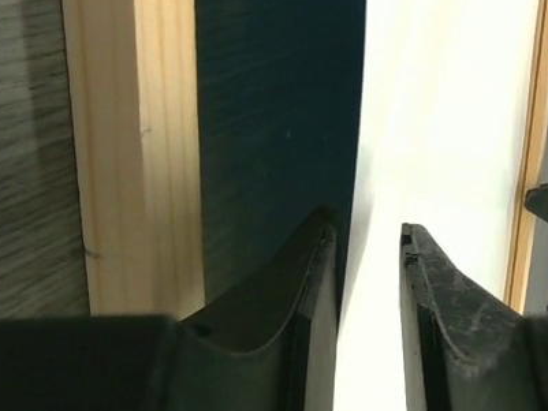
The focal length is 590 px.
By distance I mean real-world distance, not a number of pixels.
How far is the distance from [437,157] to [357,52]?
0.096 metres

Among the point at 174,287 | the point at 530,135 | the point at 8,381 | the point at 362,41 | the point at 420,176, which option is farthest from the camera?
the point at 530,135

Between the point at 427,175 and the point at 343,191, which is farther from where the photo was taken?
the point at 427,175

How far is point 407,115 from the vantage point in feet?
0.815

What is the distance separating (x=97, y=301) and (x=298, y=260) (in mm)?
52

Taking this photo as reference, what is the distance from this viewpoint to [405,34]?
23.2 centimetres

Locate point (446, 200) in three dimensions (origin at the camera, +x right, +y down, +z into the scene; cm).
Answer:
(9.0, -0.3, 29.8)

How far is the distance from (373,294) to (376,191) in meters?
0.045

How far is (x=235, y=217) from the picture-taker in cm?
17.0

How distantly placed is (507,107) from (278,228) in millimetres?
230

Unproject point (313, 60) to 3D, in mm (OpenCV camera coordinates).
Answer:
(13, -46, 186)

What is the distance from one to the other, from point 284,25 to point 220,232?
62 mm

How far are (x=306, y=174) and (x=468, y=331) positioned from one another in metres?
0.124

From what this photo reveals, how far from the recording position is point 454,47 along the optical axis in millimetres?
272

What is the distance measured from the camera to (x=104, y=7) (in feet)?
0.380

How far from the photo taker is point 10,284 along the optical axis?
0.125 m

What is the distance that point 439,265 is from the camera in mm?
107

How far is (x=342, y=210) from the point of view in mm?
220

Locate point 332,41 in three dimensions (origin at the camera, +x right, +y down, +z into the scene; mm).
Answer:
(20, -54, 193)

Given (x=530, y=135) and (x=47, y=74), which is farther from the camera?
(x=530, y=135)

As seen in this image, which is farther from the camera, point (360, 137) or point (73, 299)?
point (360, 137)

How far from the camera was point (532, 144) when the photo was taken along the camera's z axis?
0.389 m

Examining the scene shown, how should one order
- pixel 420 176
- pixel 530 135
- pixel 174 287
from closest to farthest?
pixel 174 287 → pixel 420 176 → pixel 530 135
